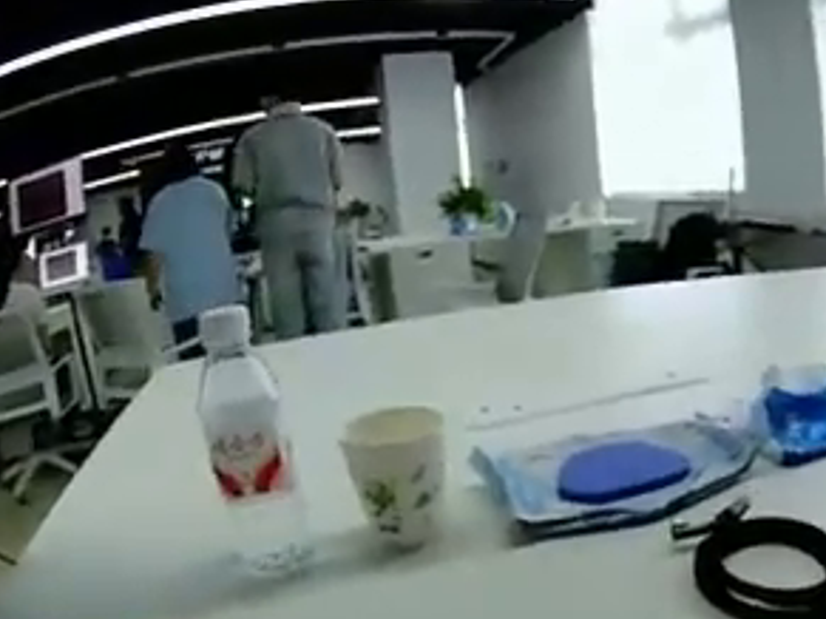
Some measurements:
Question: If a bug swapped left and right in a detector, which object would it wrongly call the left one, the blue packet at (816,413) or the paper cup?
Answer: the blue packet

Question: Going to the blue packet at (816,413) after the paper cup, would the gripper head right or left?
Answer: right

